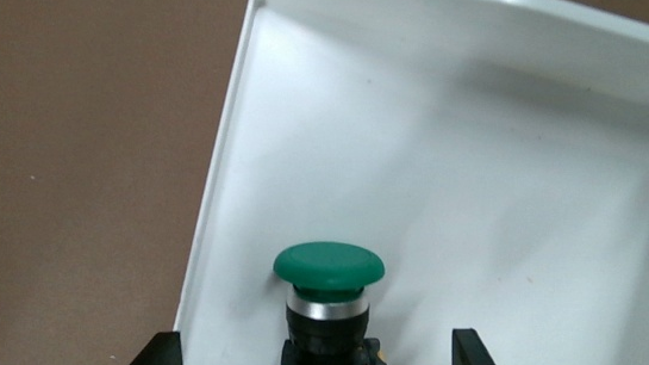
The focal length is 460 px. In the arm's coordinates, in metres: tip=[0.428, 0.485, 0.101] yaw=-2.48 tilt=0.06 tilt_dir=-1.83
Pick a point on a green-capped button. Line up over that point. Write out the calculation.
Green-capped button: at (328, 266)
Going straight down, the gripper lands at: (316, 338)
Gap right in the picture ≈ 0.005 m
Gap up in the picture ≈ 0.028 m
Picture right, in the arm's axes = (cos(yaw), sin(yaw)) = (cos(-2.48), sin(-2.48)) = (-0.789, -0.614)
Picture up, in the arm's axes = (-sin(yaw), cos(yaw)) = (0.614, -0.789)
Move = gap right * picture right + gap up * picture up = 0.005 * (-0.789, -0.614) + 0.028 * (0.614, -0.789) = (0.013, -0.025) m
New position = tip + move = (0.428, 0.485) + (0.013, -0.025) = (0.441, 0.460) m
Length of the move = sqrt(0.013^2 + (-0.025)^2) = 0.028 m
Lined up before the move (within 0.02 m)? 0.028 >= 0.02, so no
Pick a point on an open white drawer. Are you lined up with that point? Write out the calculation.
Open white drawer: at (218, 180)
Going straight down, the gripper lands at: (316, 338)
Gap right in the picture ≈ -0.037 m
Gap up in the picture ≈ 0.054 m
Picture right, in the arm's axes = (cos(yaw), sin(yaw)) = (cos(-2.48), sin(-2.48)) = (-0.789, -0.614)
Picture up, in the arm's axes = (-sin(yaw), cos(yaw)) = (0.614, -0.789)
Move = gap right * picture right + gap up * picture up = -0.037 * (-0.789, -0.614) + 0.054 * (0.614, -0.789) = (0.062, -0.020) m
New position = tip + move = (0.428, 0.485) + (0.062, -0.020) = (0.490, 0.465) m
Length of the move = sqrt(0.062^2 + (-0.020)^2) = 0.065 m
Lined up (within 0.02 m)? 0.065 >= 0.02, so no
